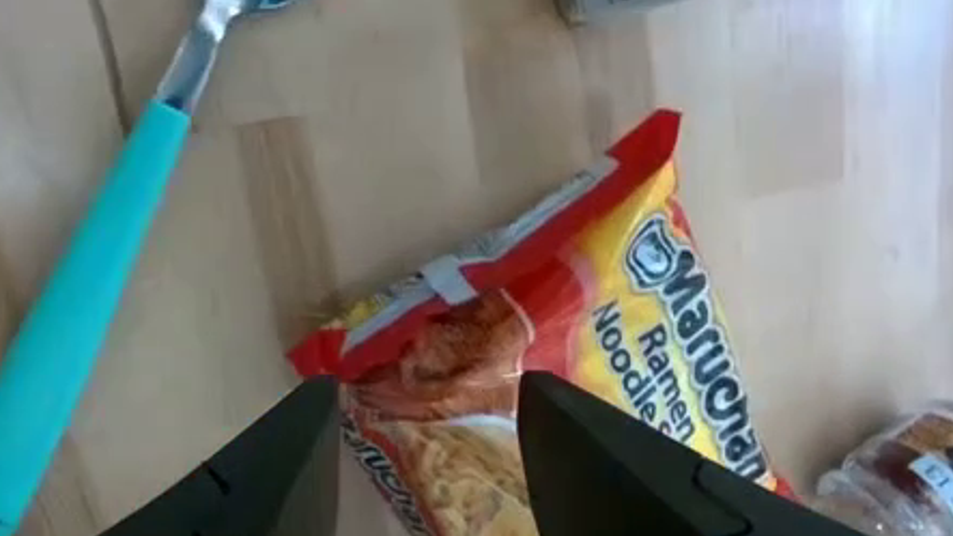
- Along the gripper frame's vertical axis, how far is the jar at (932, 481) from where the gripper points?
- 80 millimetres down
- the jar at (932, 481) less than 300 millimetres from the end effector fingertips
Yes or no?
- yes
